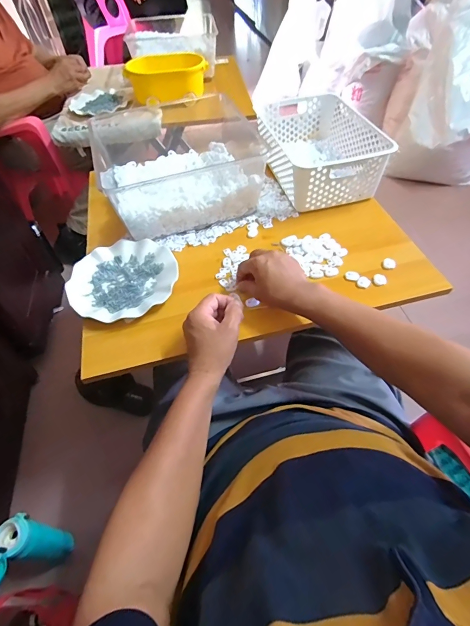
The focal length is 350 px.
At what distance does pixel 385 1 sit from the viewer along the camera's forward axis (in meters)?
1.58

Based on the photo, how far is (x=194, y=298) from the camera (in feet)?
1.92

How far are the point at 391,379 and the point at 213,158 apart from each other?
62.1 centimetres

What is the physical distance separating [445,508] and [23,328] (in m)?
1.04

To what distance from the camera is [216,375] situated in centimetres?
44.8

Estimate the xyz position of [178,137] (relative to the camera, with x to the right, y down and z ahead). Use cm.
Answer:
(-22.4, -70.5, 137.6)

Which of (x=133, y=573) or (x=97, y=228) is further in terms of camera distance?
(x=97, y=228)

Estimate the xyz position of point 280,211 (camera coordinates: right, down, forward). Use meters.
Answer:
(0.093, -0.209, 0.710)

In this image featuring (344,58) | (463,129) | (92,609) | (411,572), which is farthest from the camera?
(344,58)

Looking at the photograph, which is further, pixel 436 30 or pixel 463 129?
pixel 436 30

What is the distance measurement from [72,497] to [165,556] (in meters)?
0.69

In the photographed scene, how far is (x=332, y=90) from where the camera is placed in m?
1.88

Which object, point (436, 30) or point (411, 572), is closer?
point (411, 572)

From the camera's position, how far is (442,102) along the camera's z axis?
4.413 feet

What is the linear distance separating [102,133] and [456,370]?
1032 millimetres

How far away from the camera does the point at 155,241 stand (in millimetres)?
661

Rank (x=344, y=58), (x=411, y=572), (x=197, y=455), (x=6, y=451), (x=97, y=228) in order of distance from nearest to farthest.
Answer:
(x=411, y=572) < (x=197, y=455) < (x=97, y=228) < (x=6, y=451) < (x=344, y=58)

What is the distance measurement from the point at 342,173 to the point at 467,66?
1036 millimetres

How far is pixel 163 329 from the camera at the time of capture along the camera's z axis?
54.7 cm

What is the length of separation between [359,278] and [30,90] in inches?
46.09

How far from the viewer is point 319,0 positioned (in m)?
1.80

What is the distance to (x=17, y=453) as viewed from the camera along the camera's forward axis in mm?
902

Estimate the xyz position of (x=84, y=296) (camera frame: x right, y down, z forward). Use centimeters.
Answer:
(-25.2, -2.8, 59.3)
